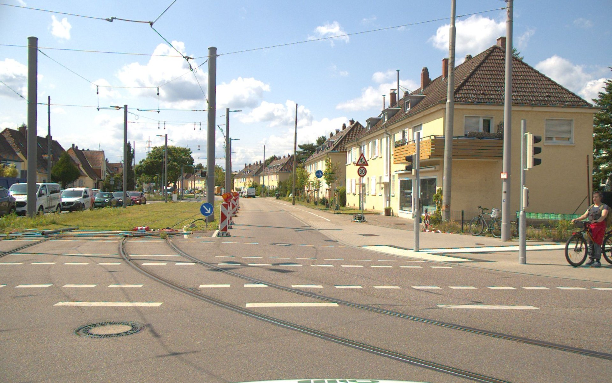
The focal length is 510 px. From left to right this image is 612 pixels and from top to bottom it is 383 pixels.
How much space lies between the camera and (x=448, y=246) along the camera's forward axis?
16.7 m

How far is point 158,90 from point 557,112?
21.8m

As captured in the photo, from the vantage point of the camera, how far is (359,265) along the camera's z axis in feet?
39.0

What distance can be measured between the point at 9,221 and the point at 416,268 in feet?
54.7

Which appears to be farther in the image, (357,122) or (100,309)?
(357,122)

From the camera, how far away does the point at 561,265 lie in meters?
12.5

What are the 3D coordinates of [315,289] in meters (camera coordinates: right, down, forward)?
(0.07, 1.59, 8.51)

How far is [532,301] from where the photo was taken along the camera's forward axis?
782cm

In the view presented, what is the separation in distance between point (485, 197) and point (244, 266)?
67.5ft

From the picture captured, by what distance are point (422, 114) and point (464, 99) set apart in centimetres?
324

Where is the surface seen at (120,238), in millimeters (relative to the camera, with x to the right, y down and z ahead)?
(-6465, 1636, 17509)

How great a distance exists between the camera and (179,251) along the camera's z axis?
541 inches

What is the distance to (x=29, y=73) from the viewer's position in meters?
25.1

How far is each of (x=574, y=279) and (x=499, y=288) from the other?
2.60 m

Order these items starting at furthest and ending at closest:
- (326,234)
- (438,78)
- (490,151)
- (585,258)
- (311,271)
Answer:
(438,78) → (490,151) → (326,234) → (585,258) → (311,271)

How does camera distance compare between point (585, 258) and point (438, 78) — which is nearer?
point (585, 258)

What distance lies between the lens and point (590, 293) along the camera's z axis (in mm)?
8755

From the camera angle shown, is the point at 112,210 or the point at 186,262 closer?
the point at 186,262

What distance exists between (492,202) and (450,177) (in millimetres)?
6757

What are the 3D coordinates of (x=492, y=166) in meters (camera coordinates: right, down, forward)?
(10.05, -1.17, 28.45)

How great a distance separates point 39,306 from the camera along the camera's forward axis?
6.72m

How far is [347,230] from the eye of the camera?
79.4ft

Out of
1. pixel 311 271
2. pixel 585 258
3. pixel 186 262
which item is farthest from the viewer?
pixel 585 258
